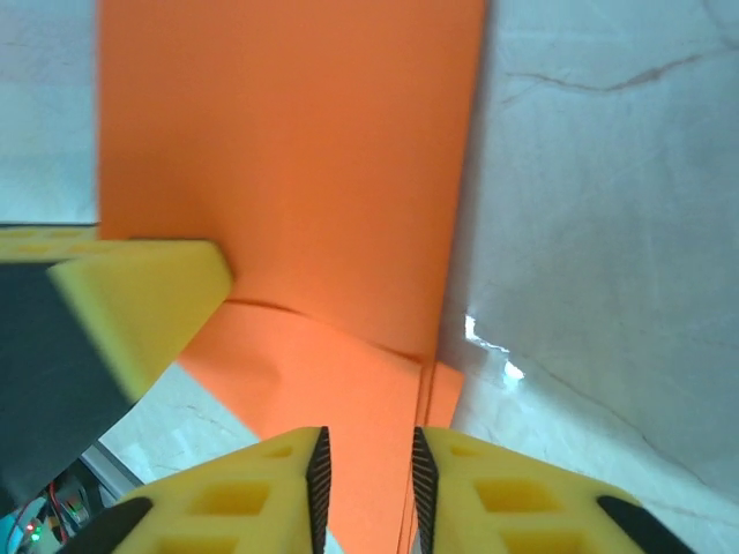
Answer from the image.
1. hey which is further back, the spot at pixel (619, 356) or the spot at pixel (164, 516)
the spot at pixel (619, 356)
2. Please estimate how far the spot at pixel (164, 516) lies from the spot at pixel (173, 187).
about 9.5 centimetres
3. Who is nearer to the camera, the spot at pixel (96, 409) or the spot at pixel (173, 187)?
the spot at pixel (96, 409)
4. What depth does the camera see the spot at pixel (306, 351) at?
about 13.3 centimetres
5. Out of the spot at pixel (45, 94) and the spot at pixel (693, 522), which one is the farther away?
the spot at pixel (45, 94)
